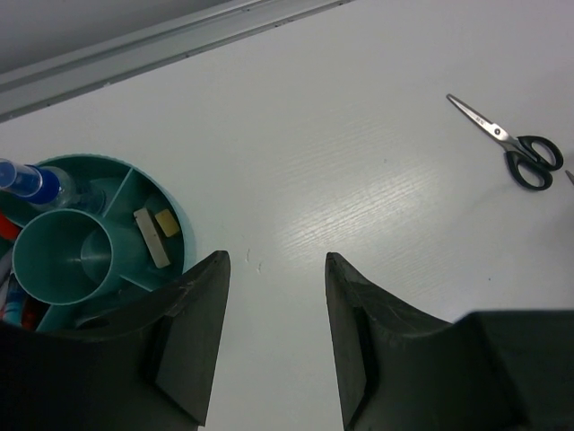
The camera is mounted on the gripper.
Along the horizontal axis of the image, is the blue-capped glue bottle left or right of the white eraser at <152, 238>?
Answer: left
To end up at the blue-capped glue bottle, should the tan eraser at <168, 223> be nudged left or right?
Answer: left
